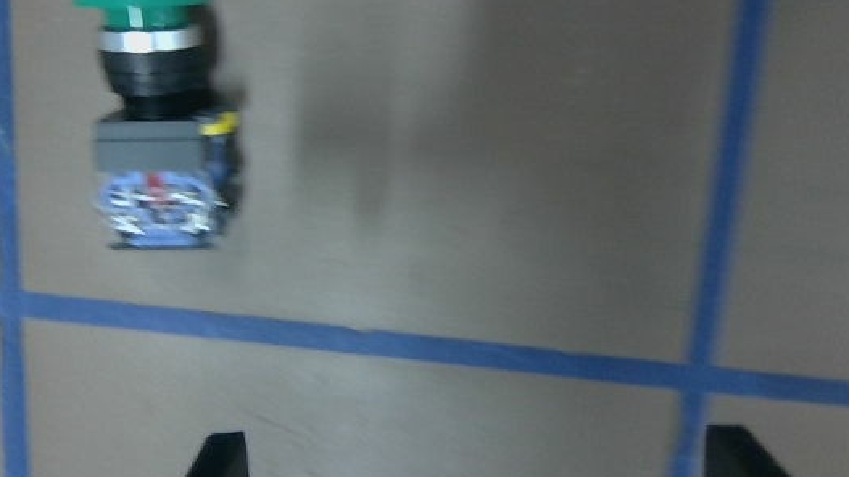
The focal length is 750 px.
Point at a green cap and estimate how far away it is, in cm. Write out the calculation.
Position in the image: (155, 5)
Edge pixels: (76, 5), (197, 5)
Size in the image = 197 - 76 = 121 px
Physical size: about 3.3 cm
Distance from the camera = focal length * physical size / size in the image = 750 * 3.3 / 121 = 20.5 cm
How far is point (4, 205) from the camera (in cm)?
24.0
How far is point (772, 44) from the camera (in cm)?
21.7
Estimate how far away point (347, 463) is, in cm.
25.3
